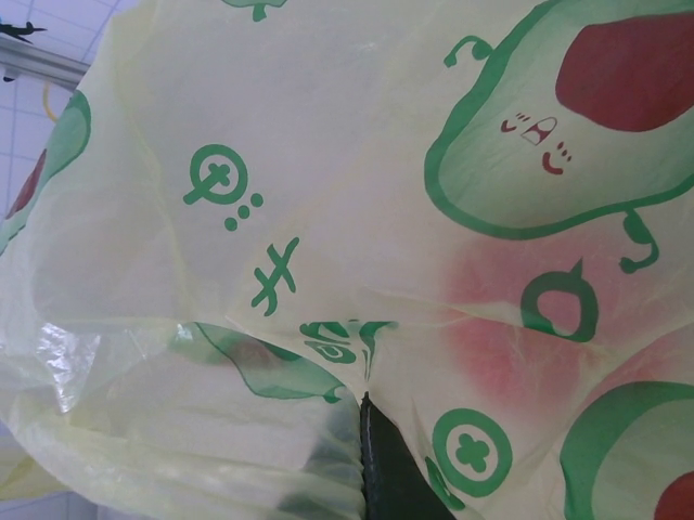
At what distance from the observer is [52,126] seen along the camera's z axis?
2.221ft

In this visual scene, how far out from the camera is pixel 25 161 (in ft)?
2.132

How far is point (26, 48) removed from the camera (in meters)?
0.631

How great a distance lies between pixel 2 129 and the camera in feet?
2.074

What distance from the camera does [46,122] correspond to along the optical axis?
26.41 inches
